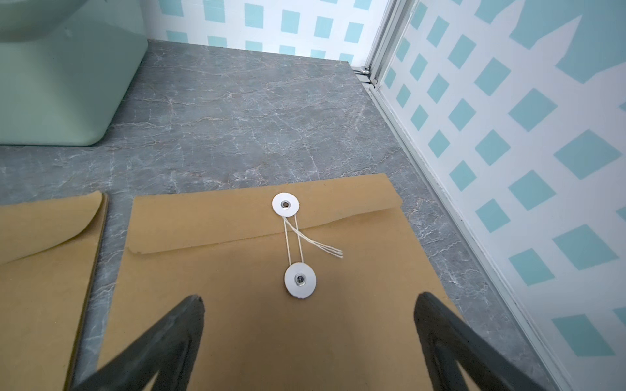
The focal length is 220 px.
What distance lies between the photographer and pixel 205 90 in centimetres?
28.6

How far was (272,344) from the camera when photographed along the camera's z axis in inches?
5.54

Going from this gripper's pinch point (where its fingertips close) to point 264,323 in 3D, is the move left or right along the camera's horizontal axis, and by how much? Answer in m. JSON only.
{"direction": "left", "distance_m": 0.030}

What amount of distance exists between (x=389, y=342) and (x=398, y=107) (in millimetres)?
389

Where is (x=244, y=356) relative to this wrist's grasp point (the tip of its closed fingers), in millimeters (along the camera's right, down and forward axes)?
(-40, 45, 39)

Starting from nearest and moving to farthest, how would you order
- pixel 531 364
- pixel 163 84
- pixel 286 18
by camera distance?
pixel 531 364, pixel 163 84, pixel 286 18

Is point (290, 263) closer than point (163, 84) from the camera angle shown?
Yes

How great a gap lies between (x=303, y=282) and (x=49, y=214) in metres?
0.192

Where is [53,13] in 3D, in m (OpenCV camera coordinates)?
(-0.157, -0.101, 0.134)

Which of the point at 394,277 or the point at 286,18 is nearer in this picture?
the point at 394,277

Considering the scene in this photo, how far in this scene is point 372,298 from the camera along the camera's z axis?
170 millimetres

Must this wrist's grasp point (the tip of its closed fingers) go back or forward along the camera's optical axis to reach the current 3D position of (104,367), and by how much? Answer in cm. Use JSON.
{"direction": "back", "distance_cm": 4.0}

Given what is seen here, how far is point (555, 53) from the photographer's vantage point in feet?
0.700

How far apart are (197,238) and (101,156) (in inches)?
4.80

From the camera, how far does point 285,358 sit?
0.452 feet

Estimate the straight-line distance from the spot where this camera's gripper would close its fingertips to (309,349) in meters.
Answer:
0.067

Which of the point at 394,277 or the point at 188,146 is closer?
the point at 394,277

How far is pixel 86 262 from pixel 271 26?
0.395 metres

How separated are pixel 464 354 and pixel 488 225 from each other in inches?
11.18

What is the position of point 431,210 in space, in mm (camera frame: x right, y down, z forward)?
(139, 22, 245)

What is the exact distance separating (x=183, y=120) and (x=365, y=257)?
0.236 metres

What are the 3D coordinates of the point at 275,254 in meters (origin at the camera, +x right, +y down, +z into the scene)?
(-0.027, 0.049, 0.175)

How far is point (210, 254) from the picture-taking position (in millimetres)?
165

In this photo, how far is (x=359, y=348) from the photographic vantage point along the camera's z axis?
0.489 ft

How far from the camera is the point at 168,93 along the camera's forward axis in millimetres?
266

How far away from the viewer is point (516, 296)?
0.253 metres

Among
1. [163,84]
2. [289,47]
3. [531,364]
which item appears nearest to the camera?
[531,364]
